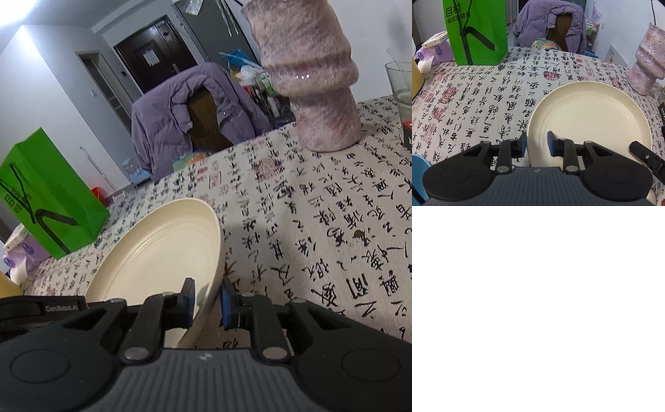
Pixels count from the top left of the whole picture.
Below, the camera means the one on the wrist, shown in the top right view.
> Between the cream plate at pixel x=591, y=117 and the green paper bag at pixel x=475, y=31, what's the distance? In centimetres, please.
34.8
> Which of the two, the calligraphy tablecloth at pixel x=478, y=98 or the purple jacket at pixel x=549, y=25, is further from the camera?
purple jacket
> Assess if the green paper bag at pixel x=475, y=31 is at a larger distance from the camera than the cream plate at pixel x=591, y=117. (yes/no)
yes
> Estimate depth: pixel x=564, y=126. In centimetres, please.
17.9
> Which is closest to the camera between pixel x=463, y=98 and pixel x=562, y=95?
pixel x=562, y=95
> Let me know the depth of pixel x=601, y=33. In centimetres, please.
123.8
